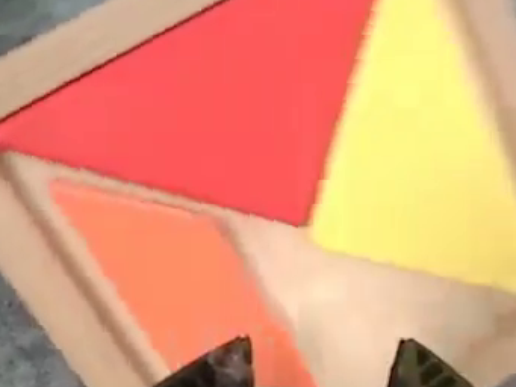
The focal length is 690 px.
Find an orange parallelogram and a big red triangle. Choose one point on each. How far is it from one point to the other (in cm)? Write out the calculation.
Orange parallelogram: at (179, 283), depth ~ 15.1 cm
Big red triangle: at (223, 117), depth ~ 14.5 cm
Difference in the image plane ~ 3.7 cm
Depth difference = 15.1 - 14.5 = 0.6 cm
Straight-line distance = sqrt(difference in the image plane**2 + depth difference**2) = sqrt(3.7**2 + 0.6**2) = 3.7 cm
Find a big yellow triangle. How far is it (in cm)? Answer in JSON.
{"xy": [436, 177], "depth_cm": 16.1}
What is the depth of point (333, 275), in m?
0.166
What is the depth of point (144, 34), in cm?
13.8
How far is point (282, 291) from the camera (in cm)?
16.3
